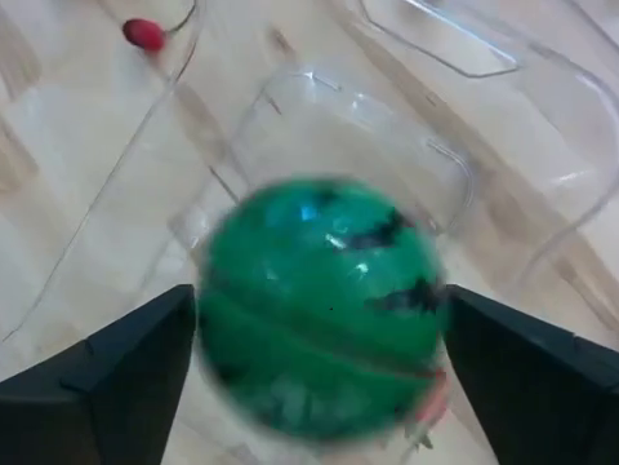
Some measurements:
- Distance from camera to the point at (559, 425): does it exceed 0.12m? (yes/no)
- No.
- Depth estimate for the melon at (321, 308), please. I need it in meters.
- 0.089m.
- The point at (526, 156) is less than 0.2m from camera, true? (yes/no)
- No.
